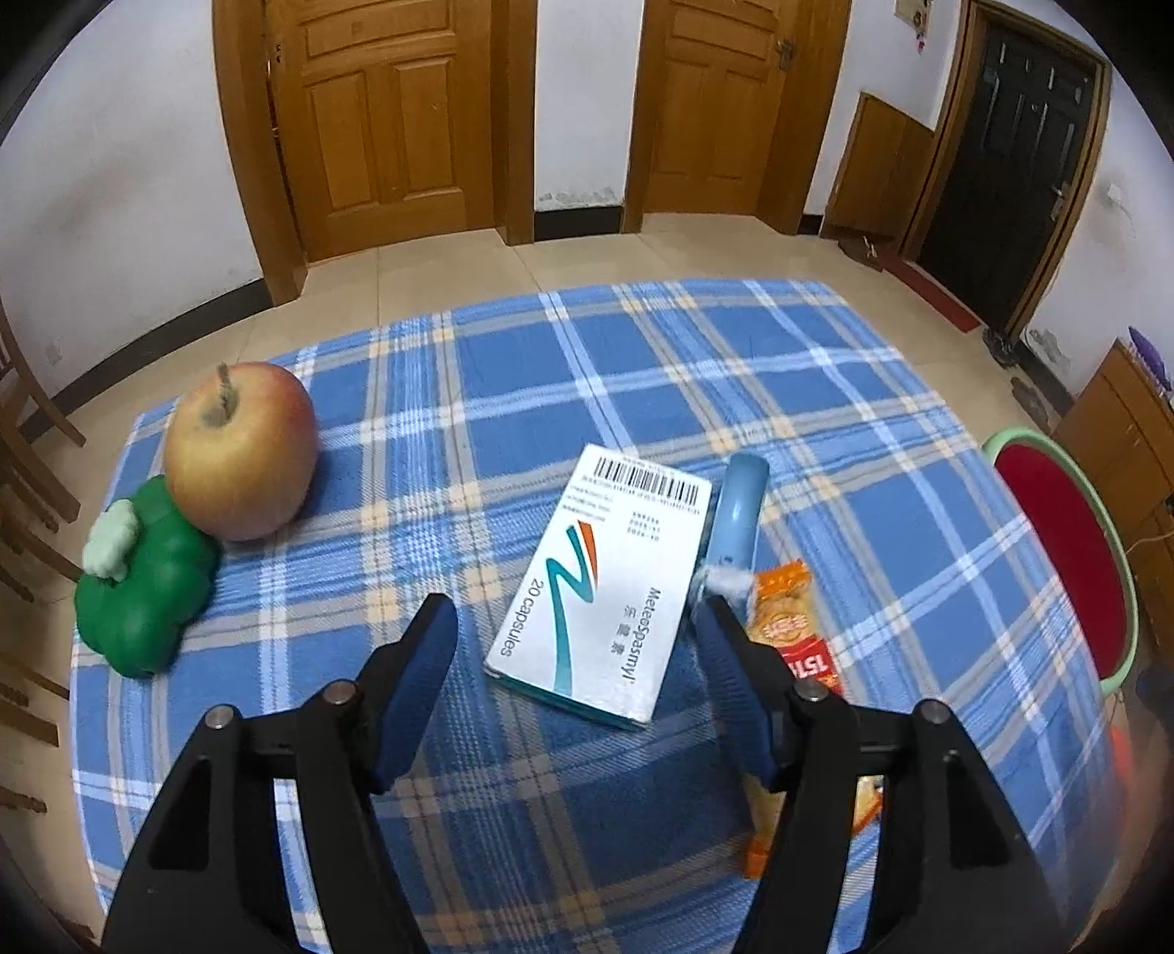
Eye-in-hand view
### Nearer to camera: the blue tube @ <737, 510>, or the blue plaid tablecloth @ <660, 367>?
The blue tube

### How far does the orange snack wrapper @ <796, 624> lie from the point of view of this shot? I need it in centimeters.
Roughly 12.8 cm

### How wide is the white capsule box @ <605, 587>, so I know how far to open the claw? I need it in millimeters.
Roughly 49 mm

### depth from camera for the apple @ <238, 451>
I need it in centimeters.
Roughly 12.2 cm

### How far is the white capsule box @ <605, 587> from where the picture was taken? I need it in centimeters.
Roughly 13.2 cm

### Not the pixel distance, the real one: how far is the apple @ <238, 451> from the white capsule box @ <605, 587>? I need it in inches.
Roughly 5.2 in

